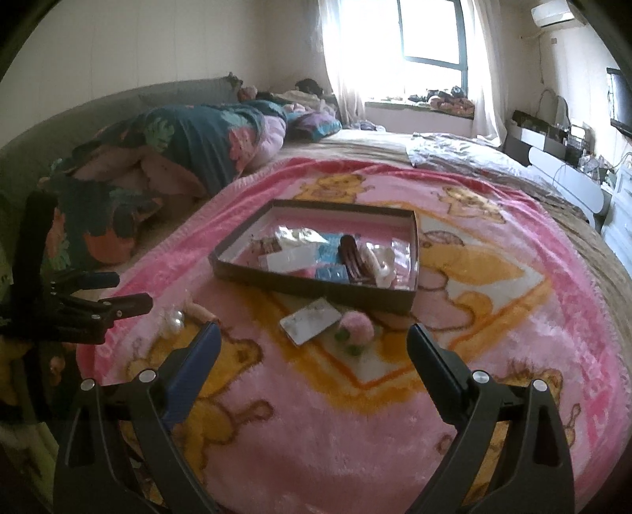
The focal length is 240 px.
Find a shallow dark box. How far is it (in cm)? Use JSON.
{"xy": [360, 297], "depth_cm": 28.6}
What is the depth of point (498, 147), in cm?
180.4
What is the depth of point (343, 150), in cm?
106.4
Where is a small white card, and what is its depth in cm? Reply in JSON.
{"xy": [315, 318], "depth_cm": 27.4}
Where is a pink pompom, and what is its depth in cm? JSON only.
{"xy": [354, 322], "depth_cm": 23.8}
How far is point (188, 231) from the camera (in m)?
0.51
